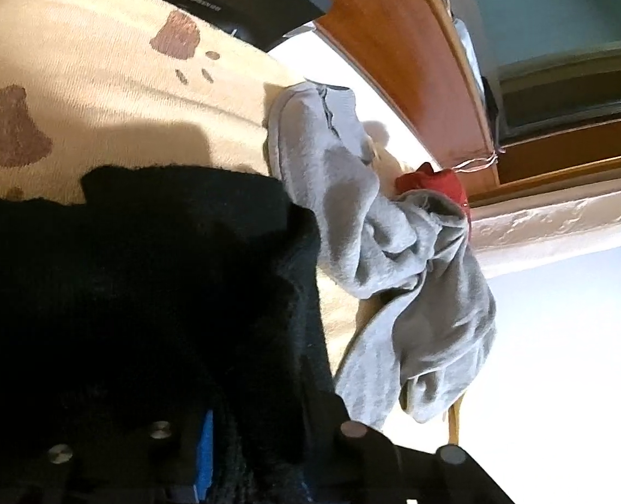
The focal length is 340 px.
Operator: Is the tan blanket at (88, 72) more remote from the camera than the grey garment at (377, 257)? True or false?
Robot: False
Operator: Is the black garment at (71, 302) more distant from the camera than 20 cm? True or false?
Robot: False
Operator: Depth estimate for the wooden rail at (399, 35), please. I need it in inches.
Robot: Approx. 10.4 in
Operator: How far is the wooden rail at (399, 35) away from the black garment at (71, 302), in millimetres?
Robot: Approx. 331 mm
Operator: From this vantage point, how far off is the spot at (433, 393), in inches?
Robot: Approx. 13.7 in
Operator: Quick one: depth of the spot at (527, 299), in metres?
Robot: Approx. 1.112 m
